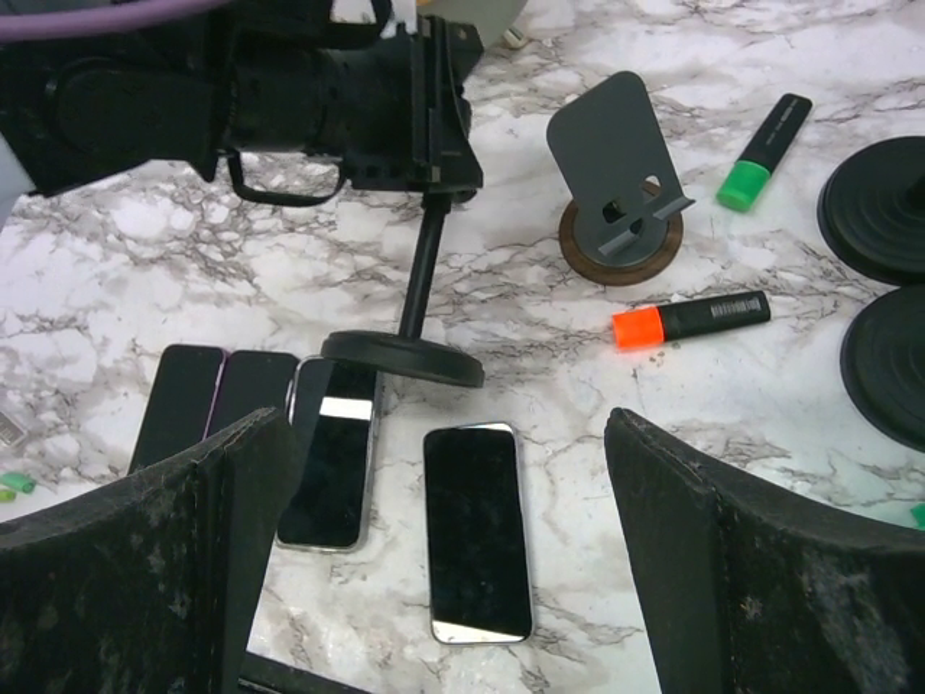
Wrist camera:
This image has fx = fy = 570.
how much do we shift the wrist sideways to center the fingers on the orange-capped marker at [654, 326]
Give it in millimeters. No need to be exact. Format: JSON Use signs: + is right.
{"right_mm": 138}
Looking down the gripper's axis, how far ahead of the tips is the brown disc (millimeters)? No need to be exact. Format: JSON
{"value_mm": 239}
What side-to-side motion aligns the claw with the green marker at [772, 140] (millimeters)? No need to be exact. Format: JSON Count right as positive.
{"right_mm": 237}
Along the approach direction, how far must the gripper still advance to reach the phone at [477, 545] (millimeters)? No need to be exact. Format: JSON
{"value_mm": 68}
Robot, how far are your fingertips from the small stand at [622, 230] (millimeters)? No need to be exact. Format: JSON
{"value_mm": 278}
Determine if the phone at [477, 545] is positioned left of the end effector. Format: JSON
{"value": false}
